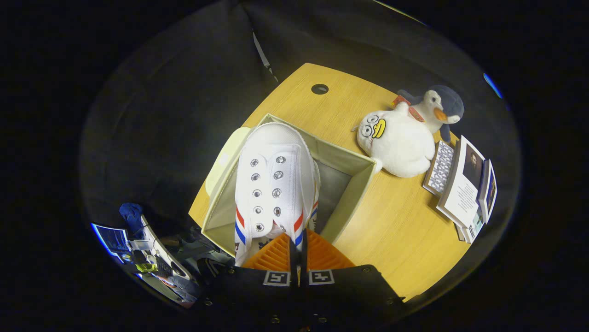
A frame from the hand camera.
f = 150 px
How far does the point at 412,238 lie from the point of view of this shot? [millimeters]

242

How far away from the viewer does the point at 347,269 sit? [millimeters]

64

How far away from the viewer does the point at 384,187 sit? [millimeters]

279

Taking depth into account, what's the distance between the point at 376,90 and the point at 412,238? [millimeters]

453

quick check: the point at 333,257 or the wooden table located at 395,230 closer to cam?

point at 333,257

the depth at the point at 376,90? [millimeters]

327

